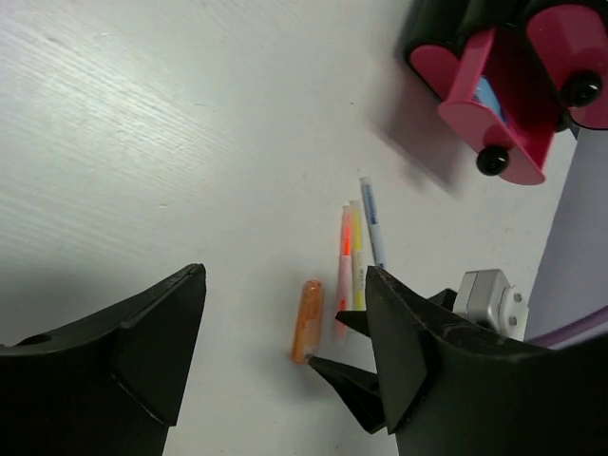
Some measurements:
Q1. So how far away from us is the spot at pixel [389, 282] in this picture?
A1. 11.9 cm.

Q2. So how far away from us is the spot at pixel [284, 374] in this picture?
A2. 37.5 cm.

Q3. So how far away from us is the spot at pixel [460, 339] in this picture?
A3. 7.5 cm.

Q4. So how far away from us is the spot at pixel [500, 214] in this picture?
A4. 58.7 cm.

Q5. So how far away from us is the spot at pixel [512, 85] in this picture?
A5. 38.5 cm.

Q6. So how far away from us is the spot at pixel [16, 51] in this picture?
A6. 22.1 cm.

